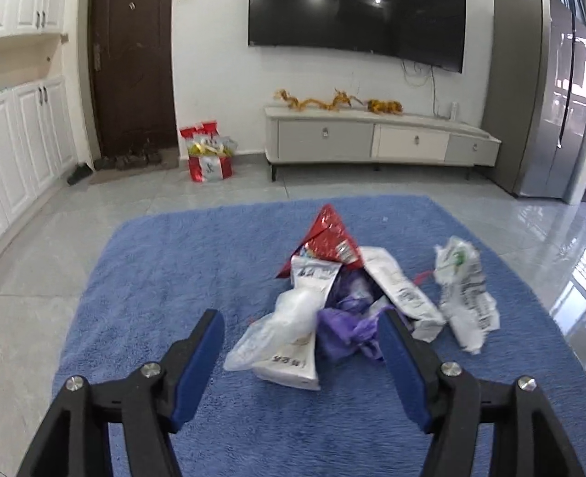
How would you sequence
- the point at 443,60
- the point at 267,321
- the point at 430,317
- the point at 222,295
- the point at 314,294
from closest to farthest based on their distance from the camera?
the point at 267,321
the point at 314,294
the point at 430,317
the point at 222,295
the point at 443,60

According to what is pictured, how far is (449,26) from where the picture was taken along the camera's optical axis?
1363 millimetres

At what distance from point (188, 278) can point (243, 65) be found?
5.344 feet

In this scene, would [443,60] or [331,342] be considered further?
[443,60]

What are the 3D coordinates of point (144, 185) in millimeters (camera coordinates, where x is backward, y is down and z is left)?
(-1713, -362, 1011)

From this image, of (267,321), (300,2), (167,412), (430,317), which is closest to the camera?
(167,412)

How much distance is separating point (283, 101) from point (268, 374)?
1679 millimetres

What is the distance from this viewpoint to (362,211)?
0.454 m

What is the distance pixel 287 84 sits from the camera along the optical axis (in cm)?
160.3

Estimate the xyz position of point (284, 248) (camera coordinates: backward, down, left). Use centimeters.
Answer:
(-37.6, 1.3, 1.2)

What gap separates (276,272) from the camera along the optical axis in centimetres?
33.9

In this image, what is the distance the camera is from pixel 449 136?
167.0cm

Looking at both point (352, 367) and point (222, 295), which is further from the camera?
point (222, 295)

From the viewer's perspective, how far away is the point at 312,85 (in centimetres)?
162.5

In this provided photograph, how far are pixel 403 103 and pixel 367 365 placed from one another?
202.1 centimetres

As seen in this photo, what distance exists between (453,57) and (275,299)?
7.247 ft

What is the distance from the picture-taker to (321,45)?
4.702ft

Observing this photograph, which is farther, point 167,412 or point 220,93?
point 220,93

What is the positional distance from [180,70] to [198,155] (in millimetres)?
592

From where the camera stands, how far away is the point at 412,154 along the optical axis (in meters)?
1.720

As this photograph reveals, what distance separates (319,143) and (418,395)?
164.7cm

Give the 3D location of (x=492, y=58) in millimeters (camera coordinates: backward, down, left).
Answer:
(-1553, -1514, -1652)

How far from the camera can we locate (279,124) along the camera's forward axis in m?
1.489
